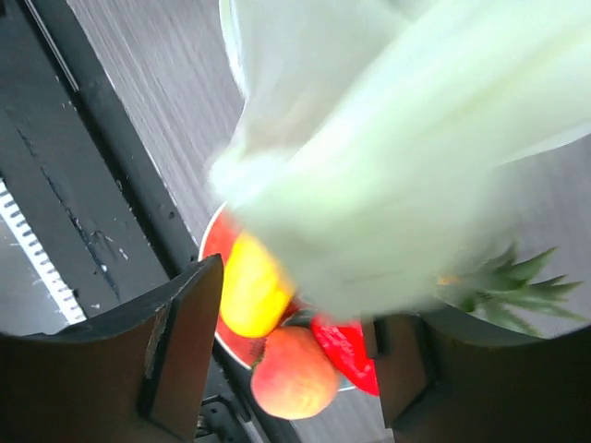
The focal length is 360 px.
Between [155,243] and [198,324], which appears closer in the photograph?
[198,324]

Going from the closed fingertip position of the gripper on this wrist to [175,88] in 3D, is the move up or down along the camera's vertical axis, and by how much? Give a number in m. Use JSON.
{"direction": "up", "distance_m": 0.134}

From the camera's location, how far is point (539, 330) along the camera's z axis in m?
0.34

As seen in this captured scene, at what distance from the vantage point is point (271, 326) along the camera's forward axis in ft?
1.02

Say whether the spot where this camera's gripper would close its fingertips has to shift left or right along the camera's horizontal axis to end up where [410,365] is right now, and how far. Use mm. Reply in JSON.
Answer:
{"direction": "right", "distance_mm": 29}

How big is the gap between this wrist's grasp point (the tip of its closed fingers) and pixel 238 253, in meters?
0.14

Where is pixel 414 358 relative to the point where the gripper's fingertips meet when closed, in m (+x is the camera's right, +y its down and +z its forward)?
(0.028, 0.012, -0.071)

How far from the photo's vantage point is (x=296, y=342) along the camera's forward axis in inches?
11.79

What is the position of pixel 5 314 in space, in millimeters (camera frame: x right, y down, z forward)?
(-315, 100, 386)

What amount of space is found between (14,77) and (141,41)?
0.12 m

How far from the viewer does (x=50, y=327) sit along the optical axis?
0.39 metres

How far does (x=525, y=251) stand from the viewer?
322 millimetres

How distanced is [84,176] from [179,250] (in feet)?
0.37

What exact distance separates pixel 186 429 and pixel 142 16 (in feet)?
1.05

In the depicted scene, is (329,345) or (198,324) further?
(329,345)

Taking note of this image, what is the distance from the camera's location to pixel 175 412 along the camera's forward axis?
0.09 m

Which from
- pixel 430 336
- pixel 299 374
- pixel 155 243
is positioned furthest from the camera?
pixel 155 243

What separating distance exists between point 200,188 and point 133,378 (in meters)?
0.28

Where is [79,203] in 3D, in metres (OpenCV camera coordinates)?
(-0.210, -0.017, 0.346)

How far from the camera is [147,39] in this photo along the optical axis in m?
0.30

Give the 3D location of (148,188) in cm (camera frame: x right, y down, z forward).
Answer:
(-14.4, -3.1, 34.9)

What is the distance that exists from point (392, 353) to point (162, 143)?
29.3cm

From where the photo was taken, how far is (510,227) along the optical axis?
317 millimetres

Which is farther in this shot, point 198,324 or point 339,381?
point 339,381

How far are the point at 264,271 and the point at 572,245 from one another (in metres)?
0.27

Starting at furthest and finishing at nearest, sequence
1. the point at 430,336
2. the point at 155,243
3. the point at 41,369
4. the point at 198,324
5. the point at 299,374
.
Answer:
the point at 155,243
the point at 299,374
the point at 198,324
the point at 430,336
the point at 41,369

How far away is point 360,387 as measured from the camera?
0.28m
